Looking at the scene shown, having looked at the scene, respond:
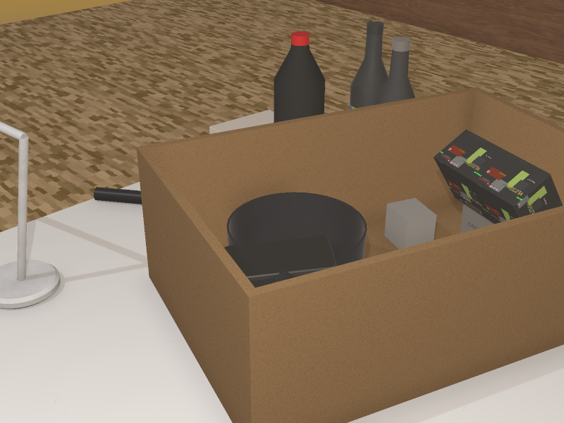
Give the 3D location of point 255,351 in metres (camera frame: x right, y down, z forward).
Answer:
(-0.027, 0.144, 0.762)

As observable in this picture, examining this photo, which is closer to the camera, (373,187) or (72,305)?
(72,305)

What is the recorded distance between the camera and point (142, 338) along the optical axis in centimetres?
101.4

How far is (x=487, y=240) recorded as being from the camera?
843 mm

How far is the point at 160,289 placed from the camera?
1.091 metres

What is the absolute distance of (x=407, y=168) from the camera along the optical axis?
126.5cm

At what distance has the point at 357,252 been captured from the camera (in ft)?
3.326

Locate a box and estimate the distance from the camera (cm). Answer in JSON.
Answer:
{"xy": [495, 180], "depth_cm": 103.3}

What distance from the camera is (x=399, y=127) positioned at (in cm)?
121.7

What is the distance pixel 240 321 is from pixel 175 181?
14.44 inches

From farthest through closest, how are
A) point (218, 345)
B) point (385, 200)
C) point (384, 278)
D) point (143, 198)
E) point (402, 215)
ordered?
point (385, 200) > point (402, 215) > point (143, 198) > point (218, 345) > point (384, 278)

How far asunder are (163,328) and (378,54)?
2.085 ft

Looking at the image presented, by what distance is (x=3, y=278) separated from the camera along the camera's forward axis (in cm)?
110.8

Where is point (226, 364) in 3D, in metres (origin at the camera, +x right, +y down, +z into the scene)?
(-0.064, 0.176, 0.848)

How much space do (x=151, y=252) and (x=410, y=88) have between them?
52.2 cm

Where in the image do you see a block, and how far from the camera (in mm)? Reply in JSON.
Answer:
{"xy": [409, 223], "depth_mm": 1177}

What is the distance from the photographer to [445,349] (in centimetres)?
89.9

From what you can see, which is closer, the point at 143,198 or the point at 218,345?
the point at 218,345

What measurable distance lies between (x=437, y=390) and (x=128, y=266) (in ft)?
1.707
